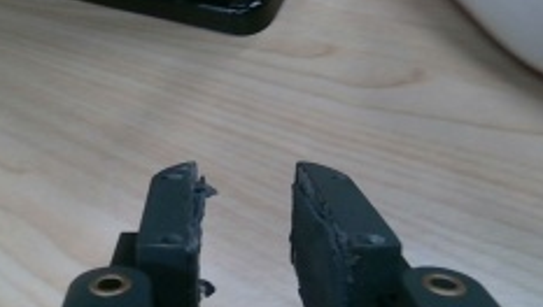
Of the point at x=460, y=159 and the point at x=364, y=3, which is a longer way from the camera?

point at x=364, y=3

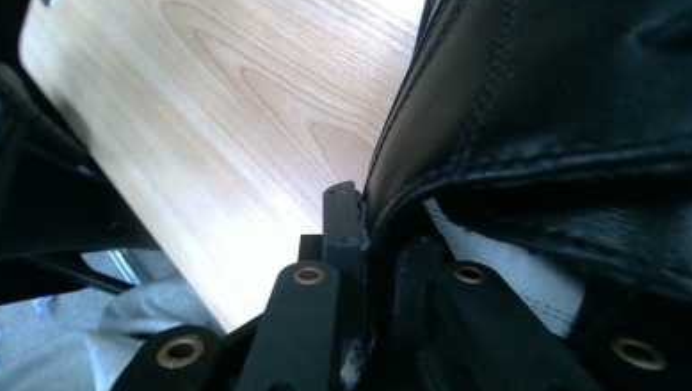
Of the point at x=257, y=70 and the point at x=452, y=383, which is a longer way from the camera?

point at x=257, y=70

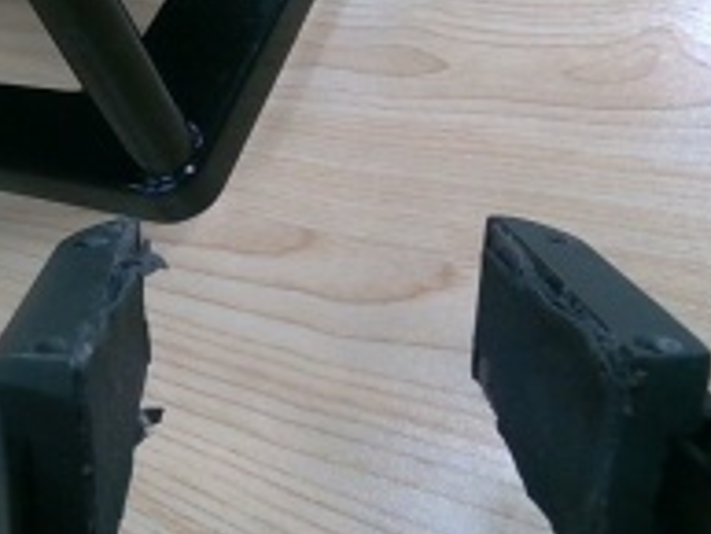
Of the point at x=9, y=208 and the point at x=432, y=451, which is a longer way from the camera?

point at x=9, y=208

